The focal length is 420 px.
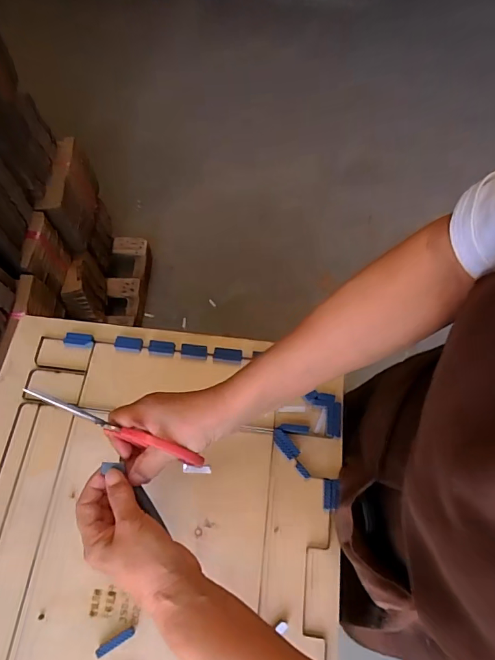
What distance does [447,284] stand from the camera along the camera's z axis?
0.358 metres

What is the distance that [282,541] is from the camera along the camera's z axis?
48.7cm

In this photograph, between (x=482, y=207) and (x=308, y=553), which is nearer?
(x=482, y=207)

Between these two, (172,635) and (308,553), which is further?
(308,553)

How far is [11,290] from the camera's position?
0.987 meters

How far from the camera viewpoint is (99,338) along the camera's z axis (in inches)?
23.29

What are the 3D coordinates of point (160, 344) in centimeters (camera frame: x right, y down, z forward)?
(-12.3, 2.1, 58.4)

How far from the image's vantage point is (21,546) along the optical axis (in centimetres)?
48.1

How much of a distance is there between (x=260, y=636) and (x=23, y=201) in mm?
1105

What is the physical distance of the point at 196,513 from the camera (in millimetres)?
497

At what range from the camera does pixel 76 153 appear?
1.212 meters

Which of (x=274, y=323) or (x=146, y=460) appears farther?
(x=274, y=323)

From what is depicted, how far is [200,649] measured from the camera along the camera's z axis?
27.9cm

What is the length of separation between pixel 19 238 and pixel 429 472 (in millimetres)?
1075

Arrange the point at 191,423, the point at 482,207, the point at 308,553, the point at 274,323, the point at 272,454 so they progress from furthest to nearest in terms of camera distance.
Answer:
the point at 274,323, the point at 272,454, the point at 308,553, the point at 191,423, the point at 482,207

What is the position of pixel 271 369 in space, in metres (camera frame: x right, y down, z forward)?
(0.020, 0.035, 0.368)

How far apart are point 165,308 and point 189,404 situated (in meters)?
1.232

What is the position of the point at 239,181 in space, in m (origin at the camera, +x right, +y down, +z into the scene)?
(-0.043, -0.684, 1.999)

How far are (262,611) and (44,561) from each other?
0.862 ft

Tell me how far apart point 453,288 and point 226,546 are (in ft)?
1.216

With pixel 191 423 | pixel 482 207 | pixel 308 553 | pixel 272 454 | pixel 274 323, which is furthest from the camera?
pixel 274 323

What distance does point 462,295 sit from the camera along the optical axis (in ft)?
1.179

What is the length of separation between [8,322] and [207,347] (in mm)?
645
